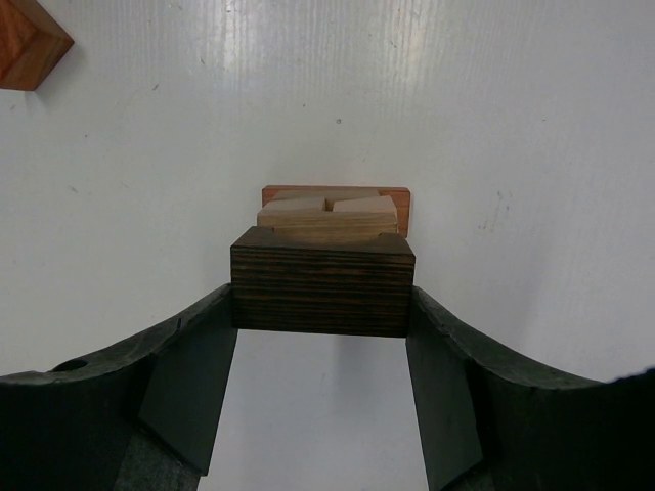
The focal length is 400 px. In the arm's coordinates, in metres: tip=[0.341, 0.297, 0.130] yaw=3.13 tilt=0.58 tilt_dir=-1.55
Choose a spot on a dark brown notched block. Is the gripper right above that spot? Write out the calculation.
Dark brown notched block: at (297, 286)
Spot straight below the gripper: (321, 293)
Offset right in the picture ~ -0.006 m
Offset up in the picture ~ 0.009 m
Picture right, in the arm's axes = (cos(yaw), sin(yaw)) = (cos(3.13), sin(3.13)) = (-1.000, 0.012)
Picture up, in the arm's axes = (-sin(yaw), cos(yaw)) = (-0.012, -1.000)
Move = offset right * picture right + offset up * picture up = -0.006 * (-1.000, 0.012) + 0.009 * (-0.012, -1.000) = (0.006, -0.009) m
Target = tip + move = (0.341, 0.297) + (0.006, -0.009) = (0.347, 0.288) m
Distance to move = sqrt(0.006**2 + (-0.009)**2) = 0.011 m
Lined up (within 0.02 m)? 0.011 < 0.02, so yes
